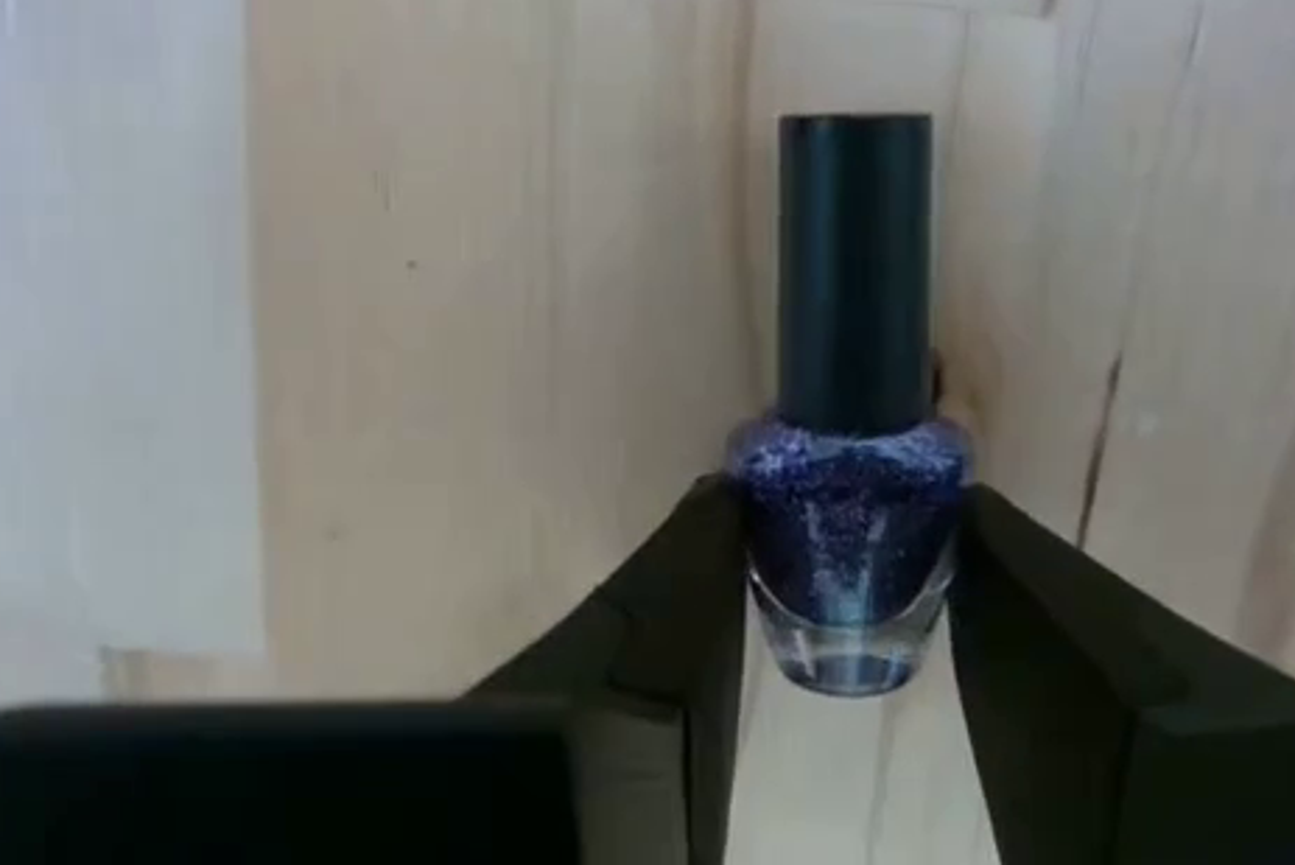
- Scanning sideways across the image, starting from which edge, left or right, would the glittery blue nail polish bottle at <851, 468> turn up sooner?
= right
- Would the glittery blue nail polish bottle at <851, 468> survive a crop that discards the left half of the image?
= yes
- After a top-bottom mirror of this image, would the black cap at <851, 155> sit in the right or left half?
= right
